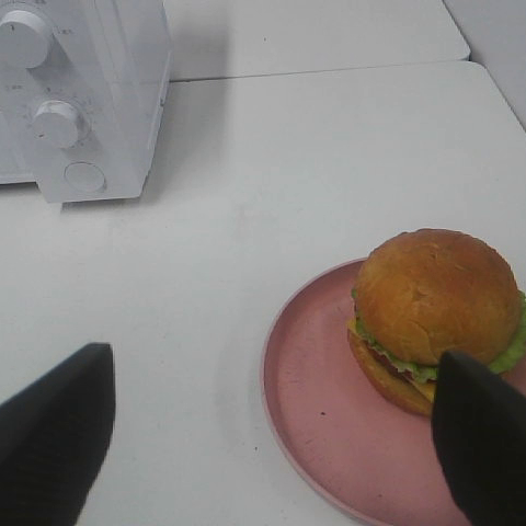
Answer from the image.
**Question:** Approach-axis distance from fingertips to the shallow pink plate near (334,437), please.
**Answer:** roughly 19.1 centimeters

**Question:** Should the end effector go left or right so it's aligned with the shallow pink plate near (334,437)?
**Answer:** right

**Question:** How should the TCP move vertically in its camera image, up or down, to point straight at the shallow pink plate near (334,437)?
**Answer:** down

